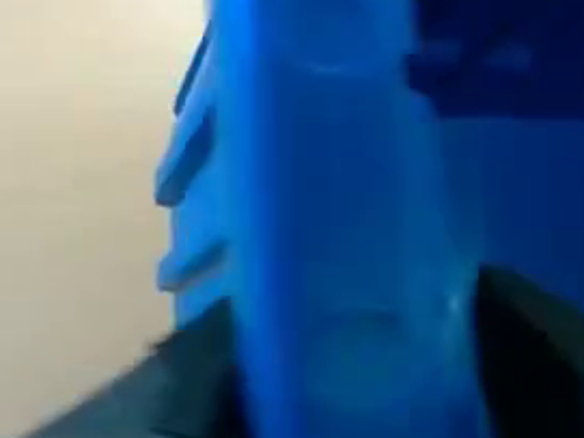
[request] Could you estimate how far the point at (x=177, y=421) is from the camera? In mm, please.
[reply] 61 millimetres
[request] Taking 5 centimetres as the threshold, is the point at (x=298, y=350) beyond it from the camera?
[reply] yes
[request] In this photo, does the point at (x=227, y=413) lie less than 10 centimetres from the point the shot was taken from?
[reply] yes
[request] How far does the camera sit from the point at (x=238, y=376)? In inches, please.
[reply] 2.8 inches
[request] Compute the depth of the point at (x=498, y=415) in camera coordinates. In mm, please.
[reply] 88 millimetres
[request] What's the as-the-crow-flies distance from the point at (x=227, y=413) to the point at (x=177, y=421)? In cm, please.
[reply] 0.5 centimetres
